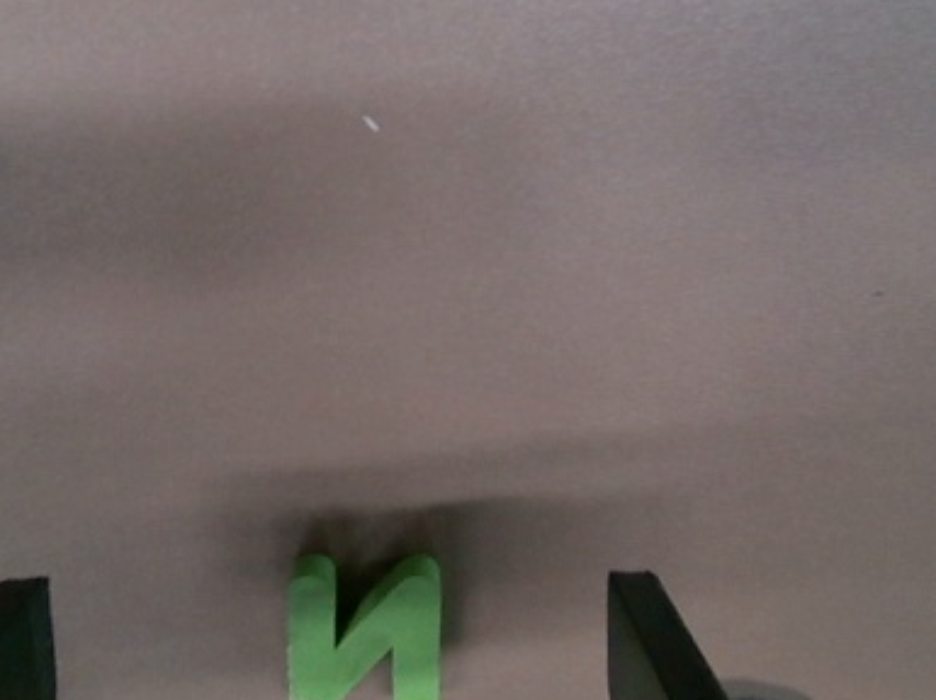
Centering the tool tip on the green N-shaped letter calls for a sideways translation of 1.1 cm to the right.
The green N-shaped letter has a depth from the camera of 17.6 cm.
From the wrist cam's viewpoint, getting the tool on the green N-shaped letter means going down.
